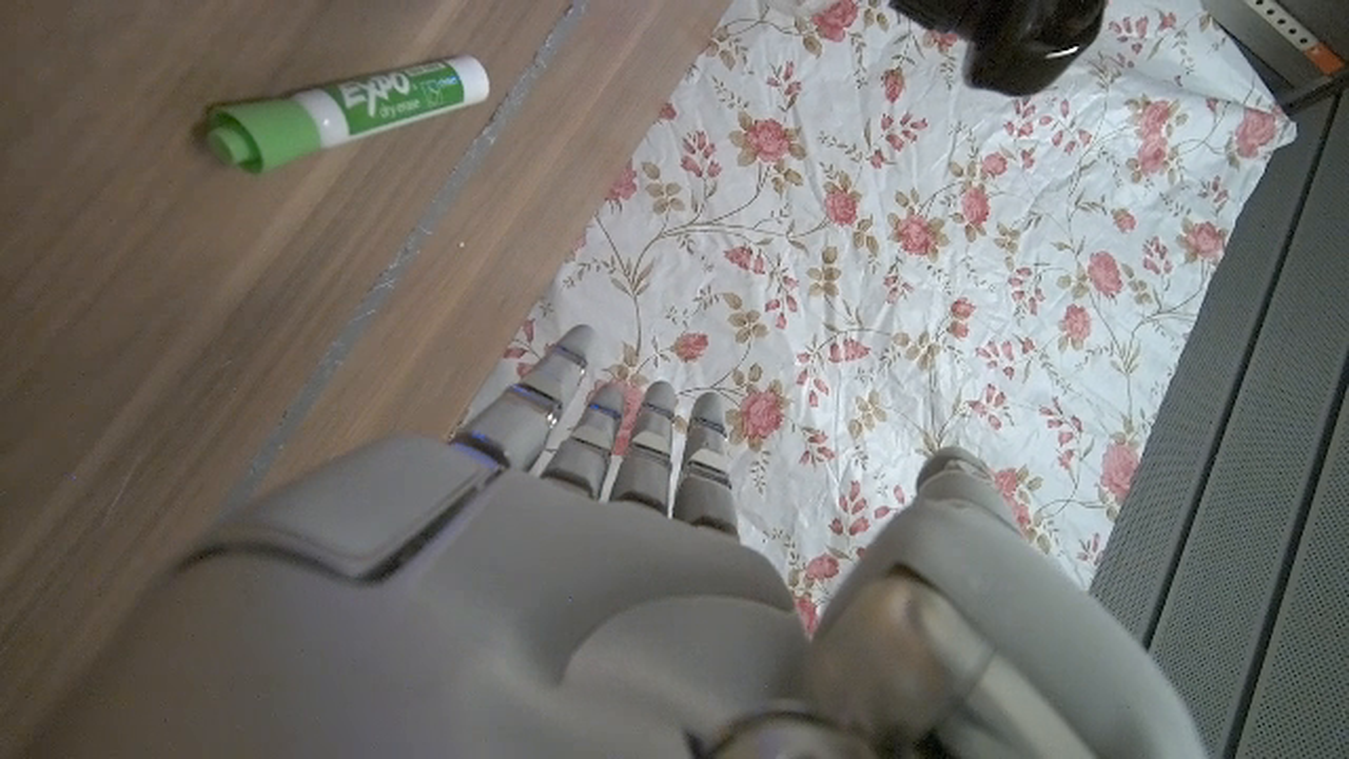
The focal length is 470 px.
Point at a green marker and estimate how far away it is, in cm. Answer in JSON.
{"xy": [336, 112], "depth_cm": 16.9}
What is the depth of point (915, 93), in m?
0.66
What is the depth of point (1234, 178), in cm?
74.3
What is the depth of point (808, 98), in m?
0.63
